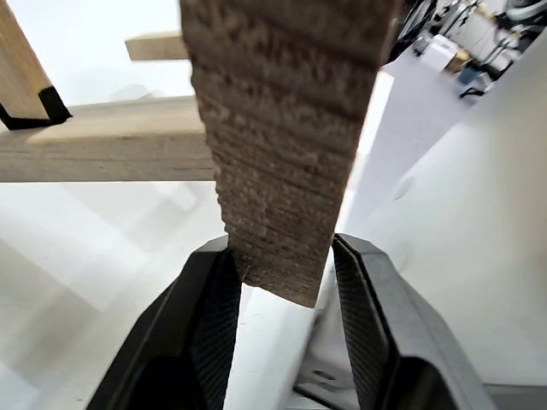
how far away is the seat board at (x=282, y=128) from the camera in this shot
Maybe 5.4 cm.
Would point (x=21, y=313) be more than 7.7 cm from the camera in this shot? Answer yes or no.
yes
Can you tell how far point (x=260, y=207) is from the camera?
About 6.7 cm.
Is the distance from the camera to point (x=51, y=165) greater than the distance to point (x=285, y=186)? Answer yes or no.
yes
